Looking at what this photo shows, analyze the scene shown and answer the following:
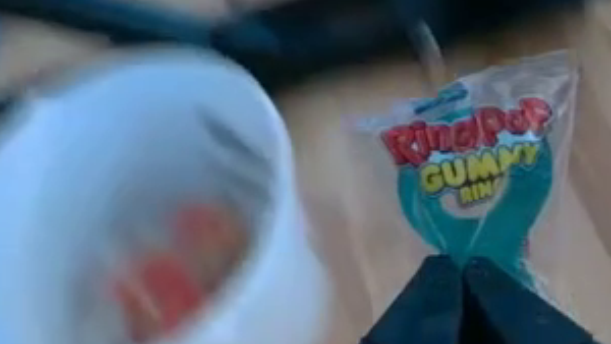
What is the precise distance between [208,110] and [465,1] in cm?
17.8

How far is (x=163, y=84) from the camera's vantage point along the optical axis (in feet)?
1.037

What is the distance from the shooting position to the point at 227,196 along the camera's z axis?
1.198ft

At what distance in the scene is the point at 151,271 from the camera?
32.6cm

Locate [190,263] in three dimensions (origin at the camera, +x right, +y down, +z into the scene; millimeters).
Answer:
(-53, 43, 324)

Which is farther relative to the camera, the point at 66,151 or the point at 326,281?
the point at 326,281

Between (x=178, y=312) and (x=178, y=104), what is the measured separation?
97 millimetres

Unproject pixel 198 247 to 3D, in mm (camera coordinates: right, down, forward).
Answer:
(-50, 37, 331)

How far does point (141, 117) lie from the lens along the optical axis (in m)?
0.329

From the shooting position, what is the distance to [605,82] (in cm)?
36.3

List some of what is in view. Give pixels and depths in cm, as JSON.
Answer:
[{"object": "gummy candy", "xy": [475, 161], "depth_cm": 11.3}, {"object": "white basket", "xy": [115, 245], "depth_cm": 34.1}]

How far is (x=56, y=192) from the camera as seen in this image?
32.4cm

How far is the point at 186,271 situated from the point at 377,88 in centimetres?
16.8

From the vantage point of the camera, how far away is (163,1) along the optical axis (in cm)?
51.4

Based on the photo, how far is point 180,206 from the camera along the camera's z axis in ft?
1.158

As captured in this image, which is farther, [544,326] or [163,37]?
[163,37]

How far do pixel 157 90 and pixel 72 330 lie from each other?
11.5 centimetres

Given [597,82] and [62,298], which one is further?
[597,82]
